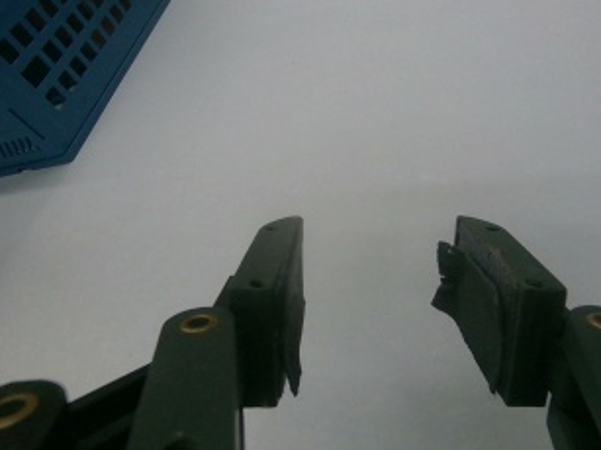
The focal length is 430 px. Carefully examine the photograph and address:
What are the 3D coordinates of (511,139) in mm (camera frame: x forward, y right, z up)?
(175, 91, 37)

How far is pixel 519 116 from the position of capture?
0.593 ft

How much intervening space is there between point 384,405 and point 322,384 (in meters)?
0.023

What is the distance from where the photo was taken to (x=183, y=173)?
249 millimetres

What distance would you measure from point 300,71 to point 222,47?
9.0cm

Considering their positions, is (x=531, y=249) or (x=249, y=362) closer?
(x=249, y=362)

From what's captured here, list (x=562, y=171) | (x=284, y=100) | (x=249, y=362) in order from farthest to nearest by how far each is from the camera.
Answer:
(x=284, y=100)
(x=562, y=171)
(x=249, y=362)

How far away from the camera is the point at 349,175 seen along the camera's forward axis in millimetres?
200

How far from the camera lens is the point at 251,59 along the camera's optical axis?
0.295m

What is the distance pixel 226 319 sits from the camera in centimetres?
7.1

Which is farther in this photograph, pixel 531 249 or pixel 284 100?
pixel 284 100

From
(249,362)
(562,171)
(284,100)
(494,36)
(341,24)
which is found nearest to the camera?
(249,362)

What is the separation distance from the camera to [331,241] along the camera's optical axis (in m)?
0.182

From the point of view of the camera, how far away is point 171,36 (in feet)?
1.209

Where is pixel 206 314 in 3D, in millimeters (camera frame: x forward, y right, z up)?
(73, -15, -15)

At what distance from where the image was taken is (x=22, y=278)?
24.8 cm

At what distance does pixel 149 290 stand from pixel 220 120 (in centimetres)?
11.5

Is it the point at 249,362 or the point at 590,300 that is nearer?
the point at 249,362

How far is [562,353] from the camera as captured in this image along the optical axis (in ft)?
0.213

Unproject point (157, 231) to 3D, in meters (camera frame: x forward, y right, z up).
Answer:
(0.228, -0.073, -0.003)

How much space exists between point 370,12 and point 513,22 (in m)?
0.095

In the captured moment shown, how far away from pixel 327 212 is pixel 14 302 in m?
0.176
